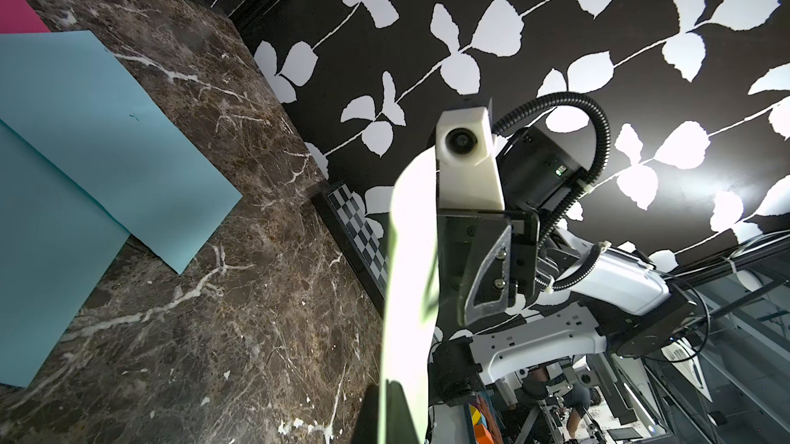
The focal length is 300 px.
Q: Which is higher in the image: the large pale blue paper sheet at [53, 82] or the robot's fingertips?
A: The large pale blue paper sheet at [53, 82] is higher in the image.
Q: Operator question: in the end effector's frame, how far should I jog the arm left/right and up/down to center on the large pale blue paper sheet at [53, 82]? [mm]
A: You'd move 277mm to the left and 78mm up.
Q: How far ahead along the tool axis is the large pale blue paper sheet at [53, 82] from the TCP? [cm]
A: Still 21.4cm.
